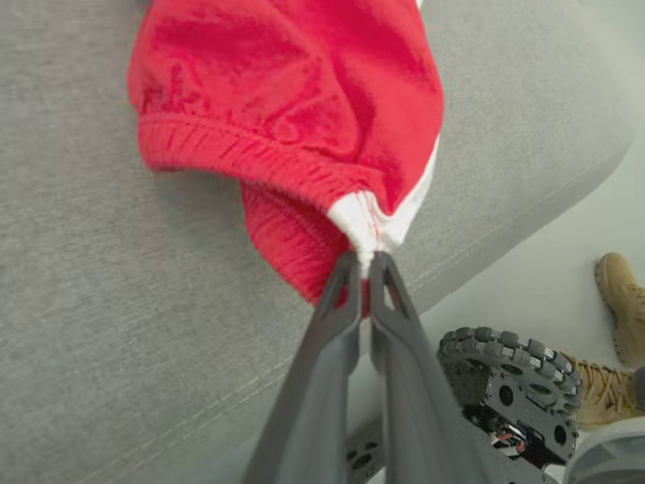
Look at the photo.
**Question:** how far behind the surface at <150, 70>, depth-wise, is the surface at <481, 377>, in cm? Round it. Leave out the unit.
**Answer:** 36

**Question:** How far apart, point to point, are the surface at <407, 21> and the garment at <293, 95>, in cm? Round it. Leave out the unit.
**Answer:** 6

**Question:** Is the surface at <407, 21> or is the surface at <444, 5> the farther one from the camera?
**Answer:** surface at <444, 5>

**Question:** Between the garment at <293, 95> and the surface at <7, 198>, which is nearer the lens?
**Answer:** garment at <293, 95>

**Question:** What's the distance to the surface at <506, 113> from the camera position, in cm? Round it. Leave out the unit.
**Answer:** 31

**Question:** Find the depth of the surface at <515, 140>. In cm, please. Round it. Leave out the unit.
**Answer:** 31

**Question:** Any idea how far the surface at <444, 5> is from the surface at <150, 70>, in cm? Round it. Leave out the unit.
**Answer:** 30

